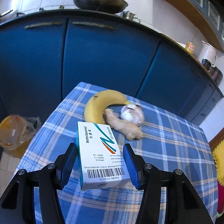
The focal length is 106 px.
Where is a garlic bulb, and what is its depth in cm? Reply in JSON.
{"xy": [132, 113], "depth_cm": 21.4}
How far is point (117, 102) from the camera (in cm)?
25.3
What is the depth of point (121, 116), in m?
0.224
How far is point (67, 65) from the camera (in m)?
0.382
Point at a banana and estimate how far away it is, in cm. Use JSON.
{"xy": [98, 105], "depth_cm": 20.7}
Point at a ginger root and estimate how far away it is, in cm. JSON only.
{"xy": [124, 126], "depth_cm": 19.9}
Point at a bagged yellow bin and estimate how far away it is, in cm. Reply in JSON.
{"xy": [12, 132], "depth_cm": 39.1}
